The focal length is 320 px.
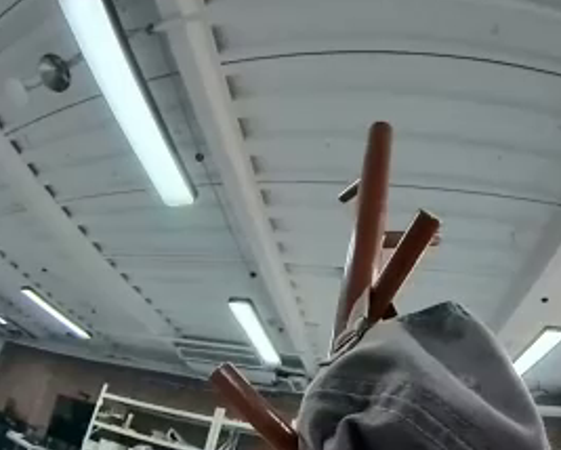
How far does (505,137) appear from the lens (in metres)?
1.444

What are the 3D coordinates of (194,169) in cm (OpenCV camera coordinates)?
(-56.7, -37.6, 220.7)

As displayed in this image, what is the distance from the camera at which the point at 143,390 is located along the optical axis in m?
4.405

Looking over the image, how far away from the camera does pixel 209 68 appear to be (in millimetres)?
1572

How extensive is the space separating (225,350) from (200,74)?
3.359 meters

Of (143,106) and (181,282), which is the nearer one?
(143,106)

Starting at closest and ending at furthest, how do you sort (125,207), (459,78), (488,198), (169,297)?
1. (459,78)
2. (488,198)
3. (125,207)
4. (169,297)

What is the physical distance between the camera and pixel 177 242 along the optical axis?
9.329 feet

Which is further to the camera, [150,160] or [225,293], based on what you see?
[225,293]

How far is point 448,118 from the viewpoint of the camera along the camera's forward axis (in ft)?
4.930

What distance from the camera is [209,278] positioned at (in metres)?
3.133

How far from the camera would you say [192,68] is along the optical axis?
4.916 ft

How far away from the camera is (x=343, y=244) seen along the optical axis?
234.4 cm

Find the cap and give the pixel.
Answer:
[431,404]

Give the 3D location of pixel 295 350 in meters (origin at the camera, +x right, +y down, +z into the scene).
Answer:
(0.147, 1.503, 3.677)

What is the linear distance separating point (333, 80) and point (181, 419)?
4.243 meters

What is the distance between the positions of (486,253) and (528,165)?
29.59 inches

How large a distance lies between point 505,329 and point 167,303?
3.642m
